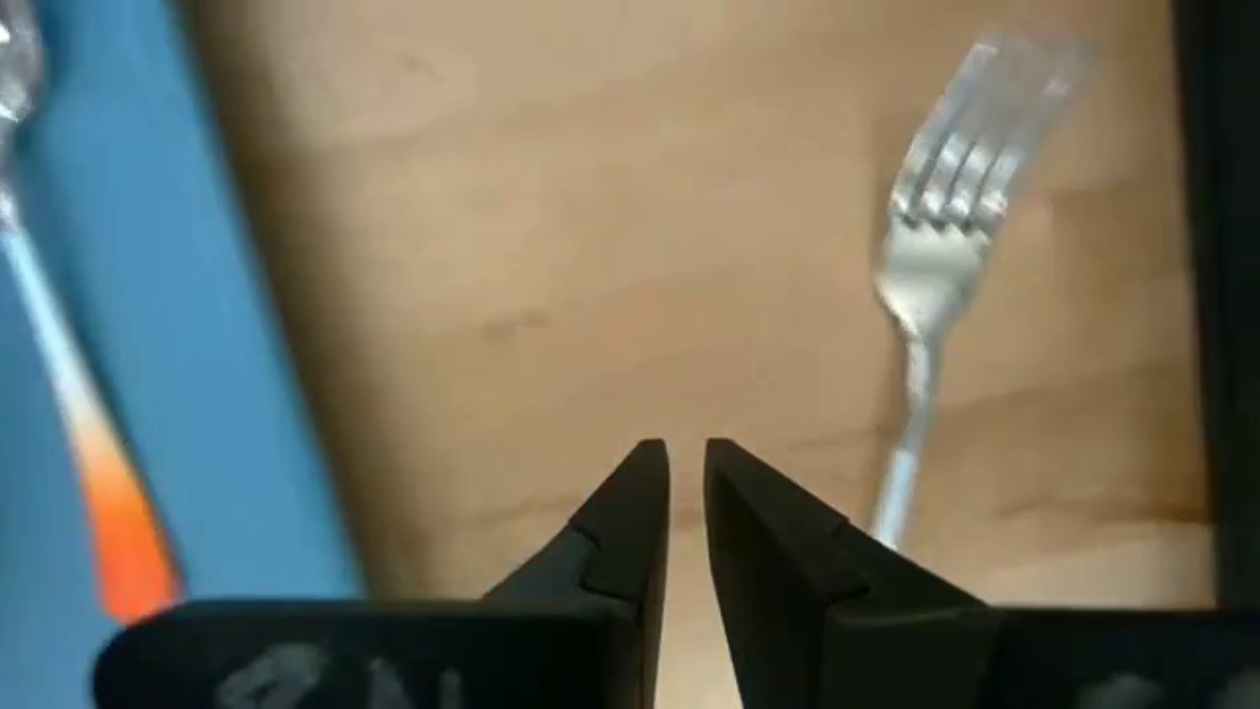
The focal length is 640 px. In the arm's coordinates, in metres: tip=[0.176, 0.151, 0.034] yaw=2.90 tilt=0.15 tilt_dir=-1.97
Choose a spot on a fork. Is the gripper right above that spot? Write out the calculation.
Fork: pixel (926, 296)
Going straight down, the gripper lands at: (668, 394)
Error right in the picture: about 0.059 m
Error up in the picture: about 0.023 m
Picture right, in the arm's axes = (cos(yaw), sin(yaw)) = (cos(2.90), sin(2.90)) = (-0.971, 0.239)
Picture up, in the arm's axes = (-sin(yaw), cos(yaw)) = (-0.239, -0.971)
Move = error right * picture right + error up * picture up = 0.059 * (-0.971, 0.239) + 0.023 * (-0.239, -0.971) = (-0.063, -0.008) m
Target = tip + move = (0.176, 0.151) + (-0.063, -0.008) = (0.113, 0.143) m
Length of the move = sqrt((-0.063)^2 + (-0.008)^2) = 0.064 m
Lined up (within 0.02 m)? 0.064 >= 0.02, so no
